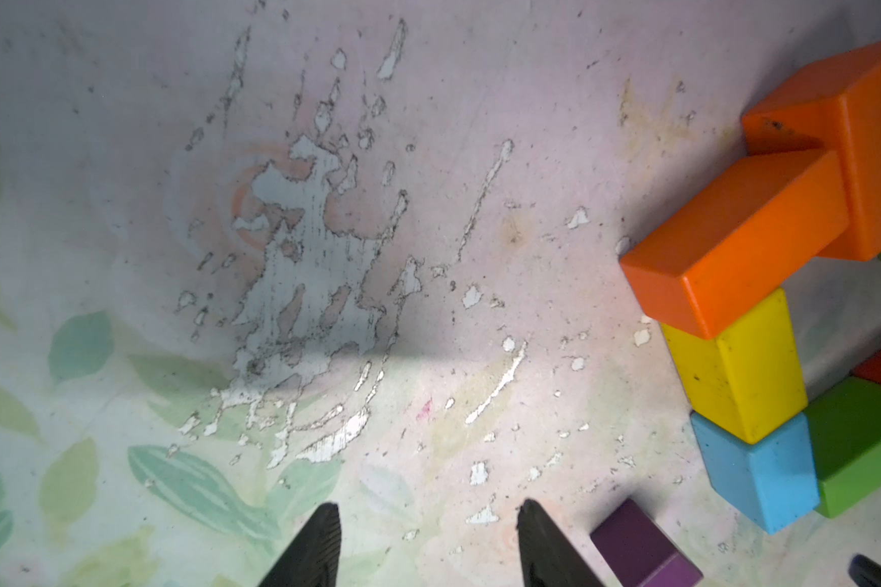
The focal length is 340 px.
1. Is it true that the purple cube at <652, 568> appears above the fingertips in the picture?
no
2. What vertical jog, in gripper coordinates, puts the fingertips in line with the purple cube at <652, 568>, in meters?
down by 0.076
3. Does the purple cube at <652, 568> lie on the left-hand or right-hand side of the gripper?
right
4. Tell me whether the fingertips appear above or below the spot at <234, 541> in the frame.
above
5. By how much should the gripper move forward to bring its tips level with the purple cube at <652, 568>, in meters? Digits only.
0.022
